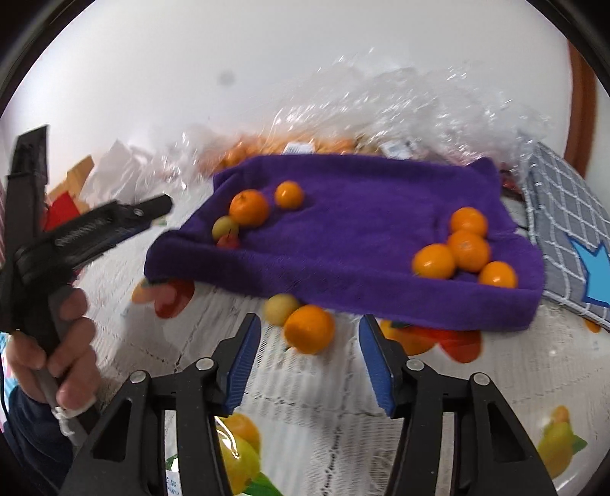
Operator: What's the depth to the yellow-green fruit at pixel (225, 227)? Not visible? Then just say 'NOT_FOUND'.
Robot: 223 mm
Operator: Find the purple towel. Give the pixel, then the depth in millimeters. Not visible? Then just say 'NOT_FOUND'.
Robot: (362, 214), 248 mm
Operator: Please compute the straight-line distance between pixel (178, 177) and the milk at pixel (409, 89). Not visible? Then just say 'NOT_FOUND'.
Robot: NOT_FOUND
